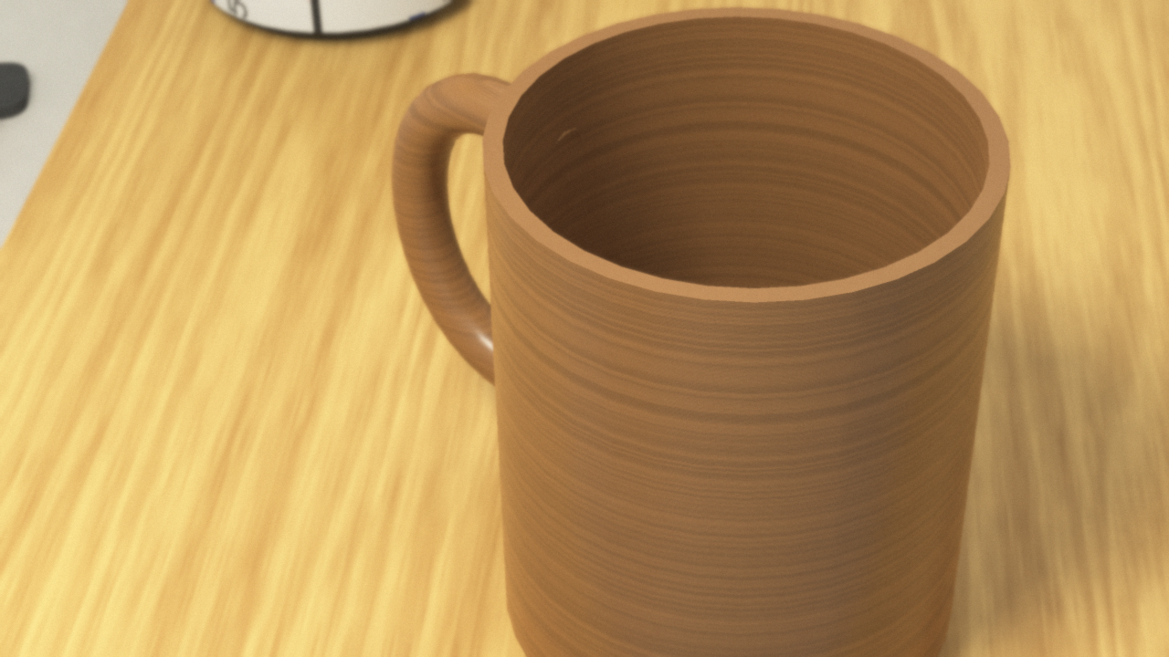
> Farther one, pixel (746, 328) or pixel (533, 16)?
pixel (533, 16)
> Please report the distance between the lens and pixel (110, 31). Give it in mm. No need to be exact. Write numbers in words.
five hundred sixteen millimetres
> What's the straight distance from pixel (567, 208) over to the mug at pixel (721, 400) (mm)? No need to be exact. Write numbers in words.
sixty-six millimetres
> Guess how far the mug at pixel (721, 400) is from the lens. Give it in mm. No need to be exact. Write numbers in words.
two hundred ninety-three millimetres
